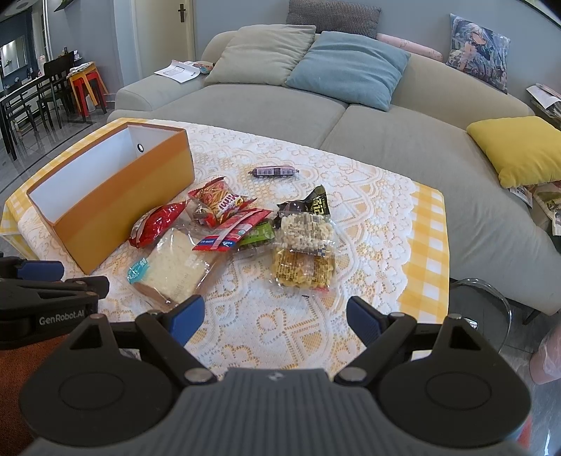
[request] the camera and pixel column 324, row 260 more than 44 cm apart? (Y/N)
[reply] N
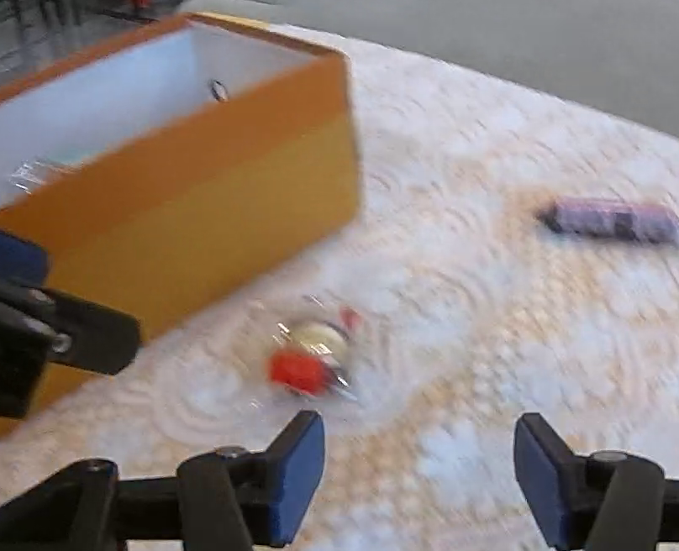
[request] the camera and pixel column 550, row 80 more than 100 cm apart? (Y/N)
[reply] N
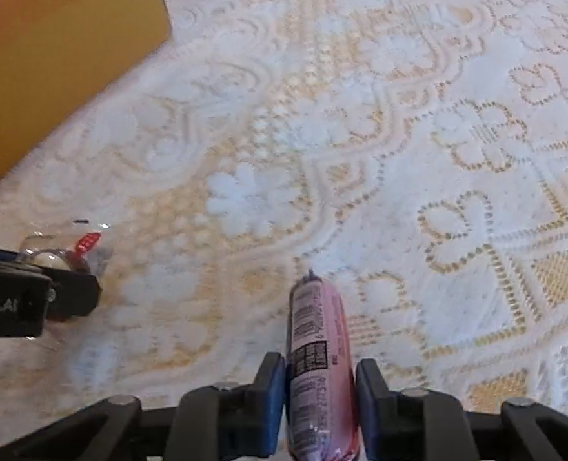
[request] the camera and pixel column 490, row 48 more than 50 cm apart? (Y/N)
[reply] N
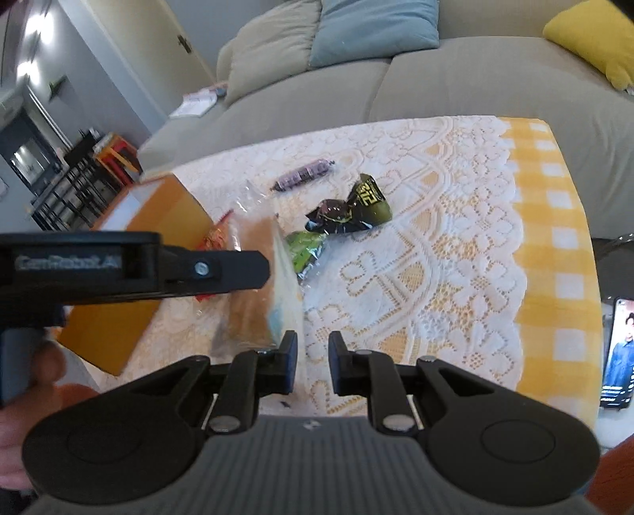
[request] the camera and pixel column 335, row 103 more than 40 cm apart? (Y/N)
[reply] Y
